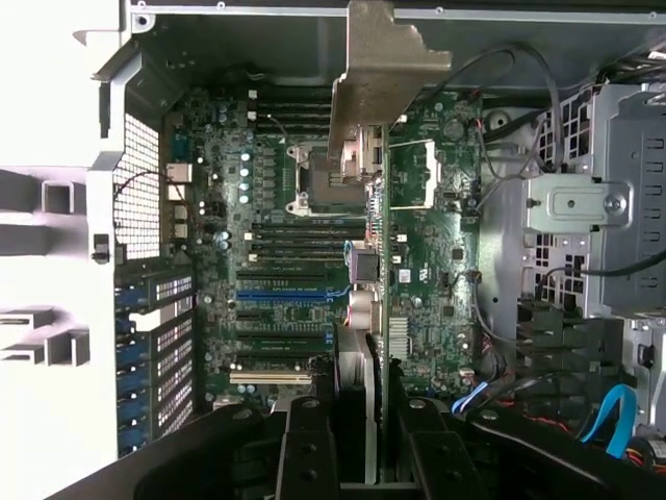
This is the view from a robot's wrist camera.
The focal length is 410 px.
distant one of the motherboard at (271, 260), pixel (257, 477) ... the motherboard at (271, 260)
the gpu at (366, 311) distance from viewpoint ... 14 cm
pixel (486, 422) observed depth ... 10 cm
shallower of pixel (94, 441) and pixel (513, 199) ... pixel (94, 441)
